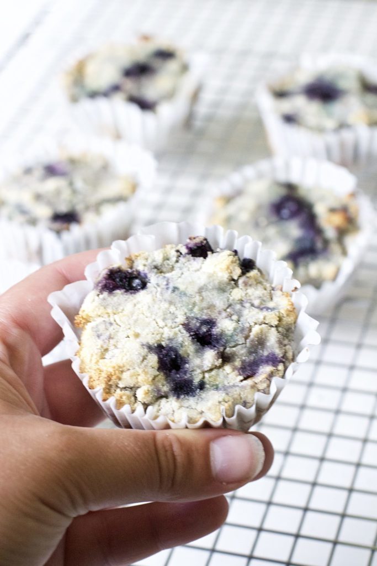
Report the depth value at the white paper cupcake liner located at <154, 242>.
~30.7 centimeters
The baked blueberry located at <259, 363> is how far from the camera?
~28.1 centimeters
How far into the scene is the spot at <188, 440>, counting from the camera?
~26.8 centimeters
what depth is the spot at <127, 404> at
~27.6 centimeters
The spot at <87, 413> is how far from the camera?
~34.4 centimeters
